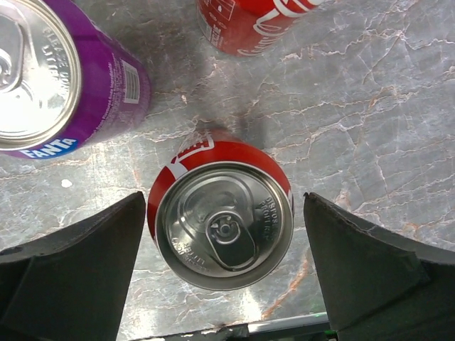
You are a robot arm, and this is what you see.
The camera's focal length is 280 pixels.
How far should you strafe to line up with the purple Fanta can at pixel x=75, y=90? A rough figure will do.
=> Left by 50mm
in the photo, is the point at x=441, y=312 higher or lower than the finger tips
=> Lower
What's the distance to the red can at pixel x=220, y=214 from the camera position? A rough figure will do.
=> 108mm
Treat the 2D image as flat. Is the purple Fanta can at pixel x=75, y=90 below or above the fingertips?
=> Above
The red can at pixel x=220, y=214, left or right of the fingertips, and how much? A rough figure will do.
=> Left by 1mm
